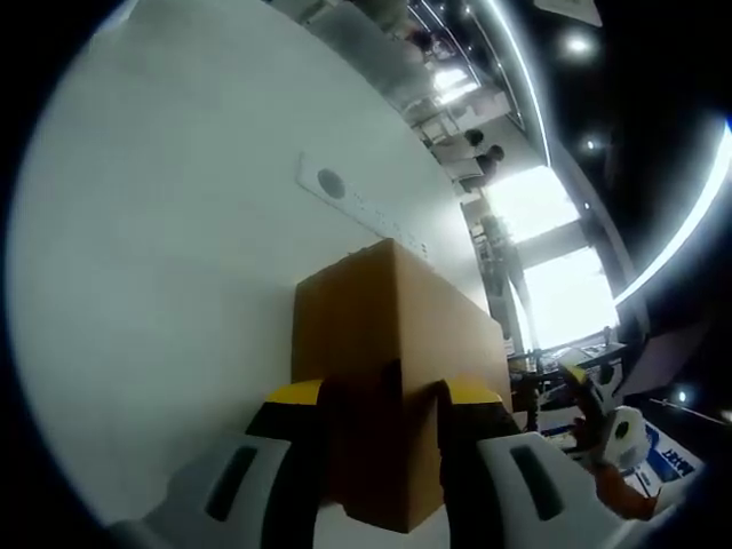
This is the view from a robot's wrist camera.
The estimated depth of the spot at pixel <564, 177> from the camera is 3.693 m.
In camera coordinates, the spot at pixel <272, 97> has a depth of 0.226 m.
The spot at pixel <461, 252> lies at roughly 0.659 m from the camera.
